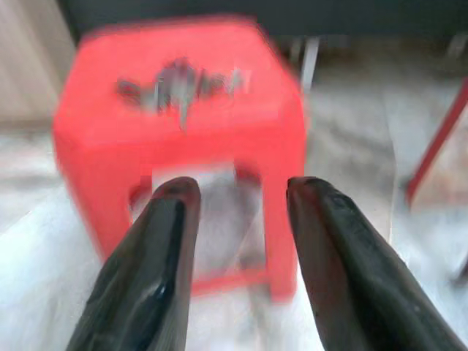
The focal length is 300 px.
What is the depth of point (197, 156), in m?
0.302
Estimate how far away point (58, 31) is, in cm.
81.8
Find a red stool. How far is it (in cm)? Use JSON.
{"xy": [112, 142], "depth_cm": 27.4}
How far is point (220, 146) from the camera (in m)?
0.299
